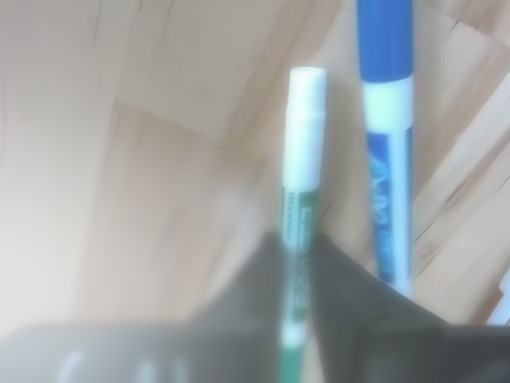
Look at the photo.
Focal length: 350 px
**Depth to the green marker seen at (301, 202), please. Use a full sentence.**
The z-distance from the camera to the green marker seen at (301, 202) is 3.3 in.

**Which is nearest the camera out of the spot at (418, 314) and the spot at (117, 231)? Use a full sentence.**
Looking at the spot at (418, 314) and the spot at (117, 231), what sits nearer the lens is the spot at (418, 314).

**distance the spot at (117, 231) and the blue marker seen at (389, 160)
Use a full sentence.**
The distance separating the spot at (117, 231) and the blue marker seen at (389, 160) is roughly 3.1 in.

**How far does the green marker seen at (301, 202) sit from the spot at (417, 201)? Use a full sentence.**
In the real scene, the spot at (417, 201) and the green marker seen at (301, 202) are separated by 1.3 in, point to point.

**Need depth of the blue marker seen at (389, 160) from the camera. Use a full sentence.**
The blue marker seen at (389, 160) sits 3.0 in from the camera.

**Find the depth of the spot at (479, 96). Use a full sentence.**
The distance between the lens and the spot at (479, 96) is 2.9 in.

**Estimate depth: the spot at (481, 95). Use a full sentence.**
From the lens, the spot at (481, 95) is about 2.9 in away.

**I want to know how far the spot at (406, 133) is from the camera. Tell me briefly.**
The spot at (406, 133) sits 2.9 in from the camera.

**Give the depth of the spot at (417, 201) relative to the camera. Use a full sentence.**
The image puts the spot at (417, 201) at a depth of 3.5 in.

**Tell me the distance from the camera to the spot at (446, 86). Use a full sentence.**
Along the camera's viewing axis, the spot at (446, 86) is 2.9 in out.

